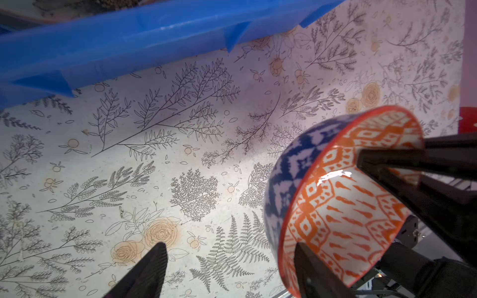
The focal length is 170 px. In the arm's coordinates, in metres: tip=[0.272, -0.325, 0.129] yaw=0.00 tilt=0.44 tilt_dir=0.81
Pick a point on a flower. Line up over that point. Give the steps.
Flower: at (126, 250)
Going straight down, the gripper lands at: (199, 186)
Gap right in the picture ≈ -0.085 m
Gap up in the picture ≈ -0.065 m
Picture right, in the arm's axes = (cos(yaw), sin(yaw)) = (cos(0.00), sin(0.00)) = (1.000, 0.000)
Picture up, in the arm's axes = (-sin(yaw), cos(yaw)) = (0.000, 1.000)
Move = gap right · picture right + gap up · picture up = -0.085 · (1.000, 0.000) + (-0.065) · (0.000, 1.000) = (-0.085, -0.065) m
Goal = tip + move = (0.272, -0.325) + (-0.085, -0.065) = (0.187, -0.390) m
Distance to move = √((-0.085)² + (-0.065)²) = 0.107 m
Lined up before moving (within 0.02 m)? 0.107 ≥ 0.02, so no
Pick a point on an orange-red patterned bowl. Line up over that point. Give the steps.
Orange-red patterned bowl: at (327, 208)
Going straight down, the gripper lands at: (199, 186)
Gap right in the picture ≈ 0.101 m
Gap up in the picture ≈ -0.002 m
Picture right, in the arm's axes = (cos(yaw), sin(yaw)) = (cos(0.00), sin(0.00)) = (1.000, 0.000)
Picture up, in the arm's axes = (-sin(yaw), cos(yaw)) = (0.000, 1.000)
Move = gap right · picture right + gap up · picture up = 0.101 · (1.000, 0.000) + (-0.002) · (0.000, 1.000) = (0.101, -0.002) m
Goal = tip + move = (0.272, -0.325) + (0.101, -0.002) = (0.373, -0.327) m
Distance to move = √(0.101² + (-0.002)²) = 0.101 m
Lined up before moving (within 0.02 m)? 0.101 ≥ 0.02, so no
